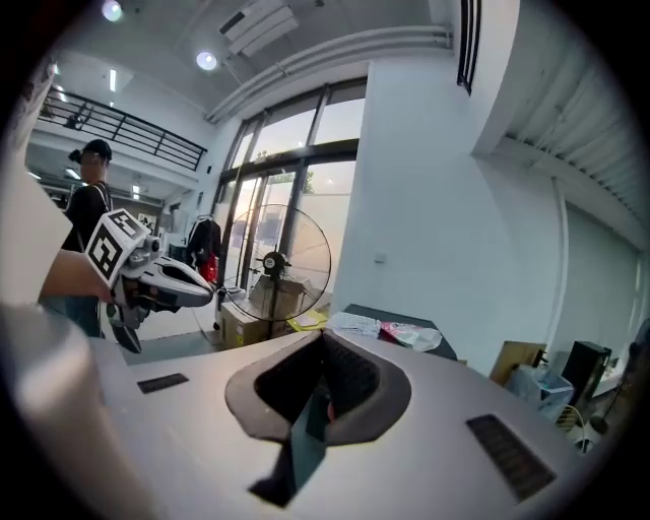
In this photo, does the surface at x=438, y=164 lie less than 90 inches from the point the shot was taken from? Yes.
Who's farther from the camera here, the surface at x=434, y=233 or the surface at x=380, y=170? The surface at x=380, y=170.
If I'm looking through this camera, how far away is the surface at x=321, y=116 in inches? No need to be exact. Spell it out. Seventy-nine inches.
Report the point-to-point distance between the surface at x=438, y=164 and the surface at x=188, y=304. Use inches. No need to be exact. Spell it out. Seventy-one inches.
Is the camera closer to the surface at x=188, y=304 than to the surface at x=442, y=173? Yes.
